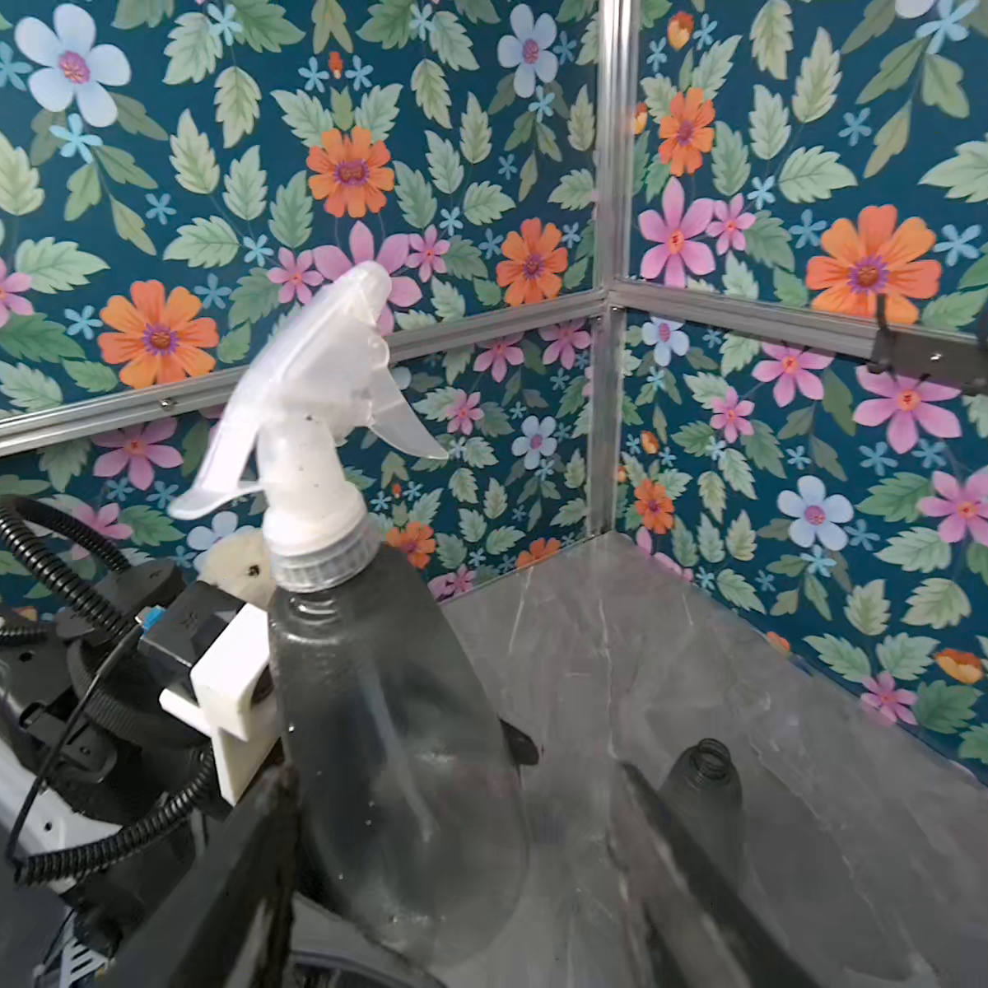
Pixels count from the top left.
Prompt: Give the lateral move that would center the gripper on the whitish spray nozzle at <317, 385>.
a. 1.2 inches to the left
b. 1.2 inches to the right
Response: a

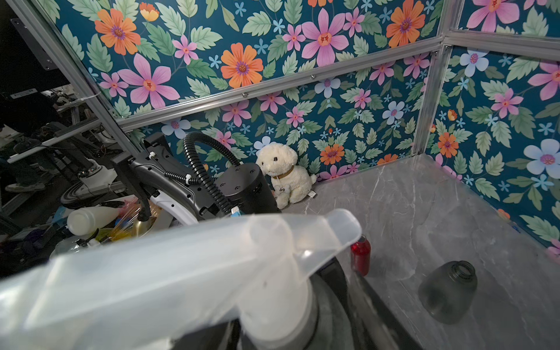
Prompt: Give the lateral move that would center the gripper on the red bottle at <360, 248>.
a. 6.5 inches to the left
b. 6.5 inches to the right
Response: b

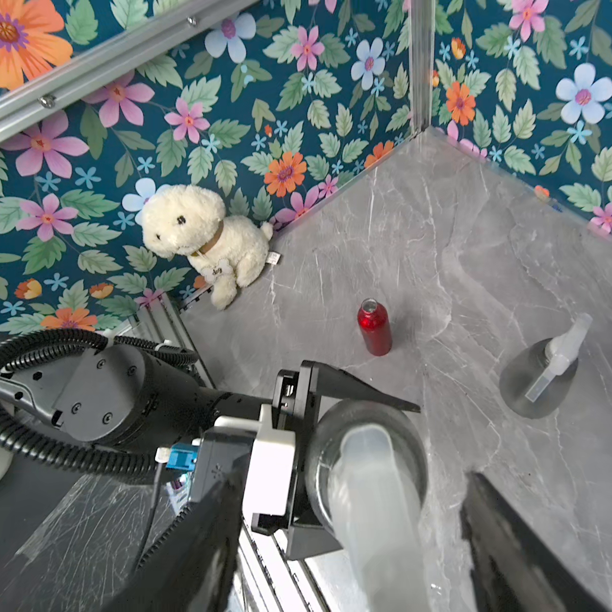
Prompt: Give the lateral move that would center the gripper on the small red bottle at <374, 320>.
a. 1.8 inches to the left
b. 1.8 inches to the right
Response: b

